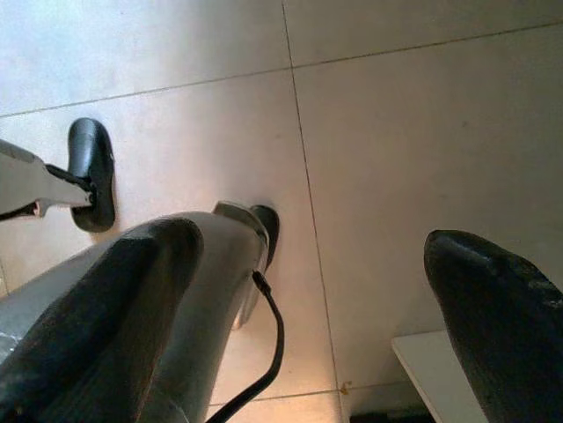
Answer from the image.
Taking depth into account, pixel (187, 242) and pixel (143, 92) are 22 in apart.
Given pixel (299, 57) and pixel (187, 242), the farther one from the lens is pixel (299, 57).
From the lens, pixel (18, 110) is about 23 in away.
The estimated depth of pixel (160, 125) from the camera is 23 in.
